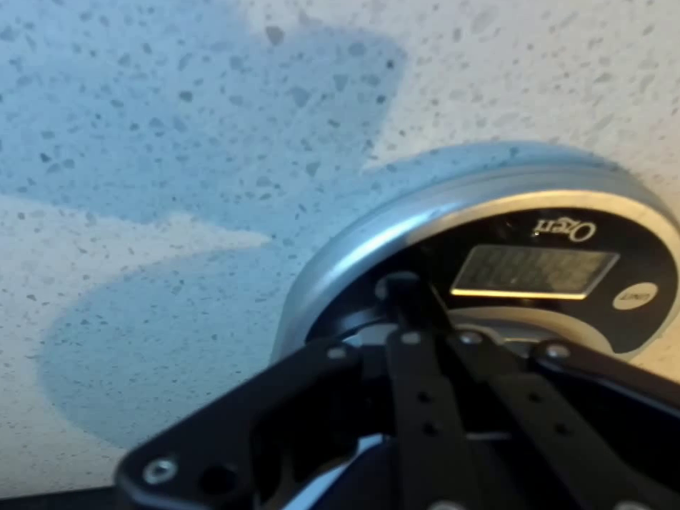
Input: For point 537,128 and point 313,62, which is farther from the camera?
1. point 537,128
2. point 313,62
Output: 1.
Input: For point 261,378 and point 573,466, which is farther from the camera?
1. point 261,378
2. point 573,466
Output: 1.
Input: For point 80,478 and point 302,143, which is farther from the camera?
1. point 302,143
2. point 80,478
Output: 2.
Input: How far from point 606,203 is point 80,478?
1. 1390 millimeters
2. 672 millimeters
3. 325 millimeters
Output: 3.
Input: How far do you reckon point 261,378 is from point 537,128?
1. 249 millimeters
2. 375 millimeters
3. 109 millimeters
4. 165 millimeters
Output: 3.
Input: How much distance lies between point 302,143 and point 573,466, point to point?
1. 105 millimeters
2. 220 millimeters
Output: 1.
